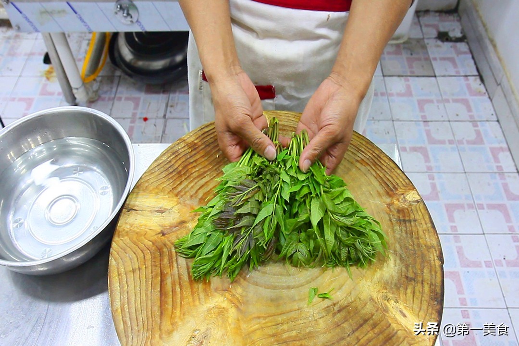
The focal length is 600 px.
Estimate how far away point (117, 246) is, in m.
0.83
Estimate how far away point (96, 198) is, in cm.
93.4
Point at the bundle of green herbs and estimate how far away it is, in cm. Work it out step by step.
Location: (279, 217)
Opposite edges: (175, 242), (371, 216)
Apparent span = √((371 - 175)² + (242 - 216)²) = 198 px
Physical span ≈ 28.0 cm
Distance = focal length × physical span / apparent span = 600 × 28.0 / 198 = 84.8 cm
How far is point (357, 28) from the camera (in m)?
0.91
